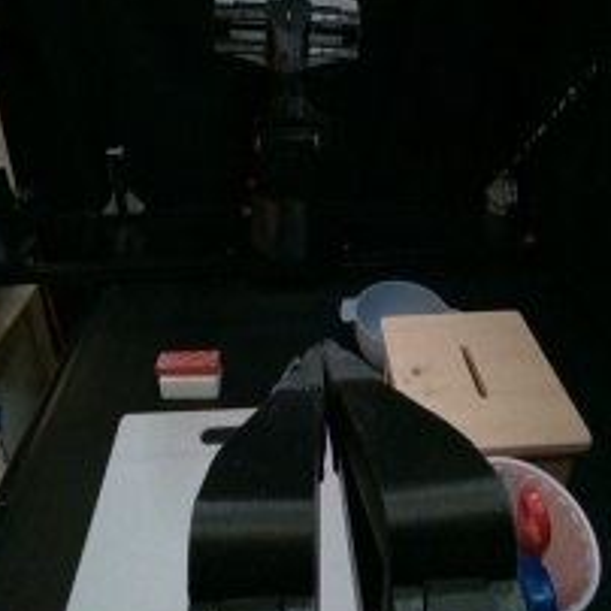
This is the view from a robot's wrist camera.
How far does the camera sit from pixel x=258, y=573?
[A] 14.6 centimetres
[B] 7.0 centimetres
[B] 7.0 centimetres

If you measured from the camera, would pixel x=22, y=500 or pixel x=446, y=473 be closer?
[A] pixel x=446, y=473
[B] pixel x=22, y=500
[A] pixel x=446, y=473

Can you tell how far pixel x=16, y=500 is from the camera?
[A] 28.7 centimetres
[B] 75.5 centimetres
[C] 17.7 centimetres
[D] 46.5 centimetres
[D] 46.5 centimetres

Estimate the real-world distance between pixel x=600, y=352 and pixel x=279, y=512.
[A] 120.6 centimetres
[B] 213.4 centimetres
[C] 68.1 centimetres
[C] 68.1 centimetres

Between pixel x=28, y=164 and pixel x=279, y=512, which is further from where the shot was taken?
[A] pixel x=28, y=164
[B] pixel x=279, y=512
[A] pixel x=28, y=164

